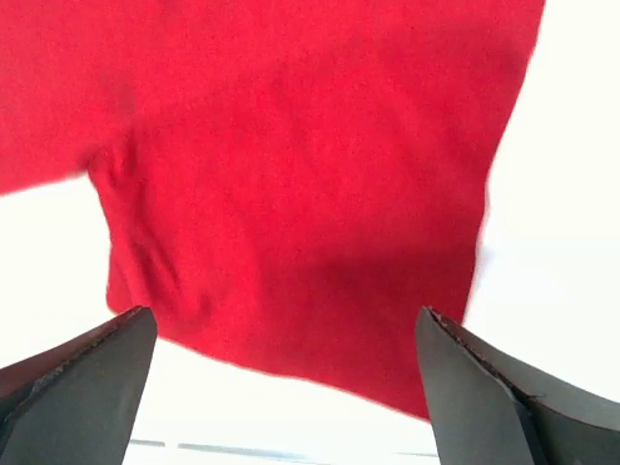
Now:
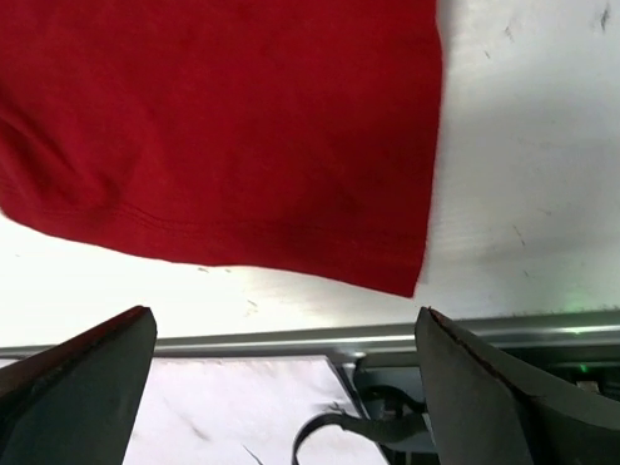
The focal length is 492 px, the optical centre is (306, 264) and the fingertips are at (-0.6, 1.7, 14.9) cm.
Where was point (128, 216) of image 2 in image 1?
[215, 327]
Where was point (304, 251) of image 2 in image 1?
[351, 374]
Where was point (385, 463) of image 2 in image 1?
out of view
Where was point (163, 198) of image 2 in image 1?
[249, 318]
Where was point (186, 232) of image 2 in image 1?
[260, 345]
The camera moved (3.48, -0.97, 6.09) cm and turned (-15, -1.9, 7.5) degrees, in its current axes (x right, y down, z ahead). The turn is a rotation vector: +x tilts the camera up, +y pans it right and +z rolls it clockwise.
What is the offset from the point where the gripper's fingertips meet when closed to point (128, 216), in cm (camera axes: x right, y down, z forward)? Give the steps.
Same point in image 1: (215, 327)
Lens distortion: small
Without the rotation = (215, 327) rotated by (15, 1.9, -7.5) degrees = (232, 208)
Parallax in x = 232 − 128 = 104 px
Pixels from centre = 232 − 306 = -74 px
Depth = (focal length × move right − pixels from centre × move ahead) / parallax = (492 × 3.48 − (-74) × 6.09) / 104 = (1712.16 − (-450.66)) / 104 = 2162.82 / 104 = 20.8 cm
Right of the camera = (x − centre x) × depth / focal length = (128 − 306) × 20.8 / 492 = -7.5 cm
Down from the camera = (y − centre y) × depth / focal length = (216 − 264) × 20.8 / 492 = -2.0 cm
Offset = (right, down, depth) − fingertips = (-7.5, -2.0, 20.8) − (-0.6, 1.7, 14.9) = (-6.9, -3.7, 5.9) cm
Is that point where the fingertips would close? no
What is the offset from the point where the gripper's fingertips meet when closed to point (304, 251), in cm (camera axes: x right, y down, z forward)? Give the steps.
Same point in image 1: (351, 374)
Lens distortion: small
Without the rotation = (351, 374) rotated by (15, 1.9, -7.5) degrees = (372, 236)
Parallax in x = 372 − 304 = 68 px
Pixels from centre = 372 − 306 = 66 px
Depth = (focal length × move right − pixels from centre × move ahead) / parallax = (492 × 3.48 − 66 × 6.09) / 68 = (1712.16 − 401.94) / 68 = 1310.22 / 68 = 19.3 cm
Right of the camera = (x − centre x) × depth / focal length = (304 − 306) × 19.3 / 492 = -0.1 cm
Down from the camera = (y − centre y) × depth / focal length = (251 − 264) × 19.3 / 492 = -0.5 cm
Offset = (right, down, depth) − fingertips = (-0.1, -0.5, 19.3) − (-0.6, 1.7, 14.9) = (0.5, -2.2, 4.4) cm
Is that point where the fingertips would close? no
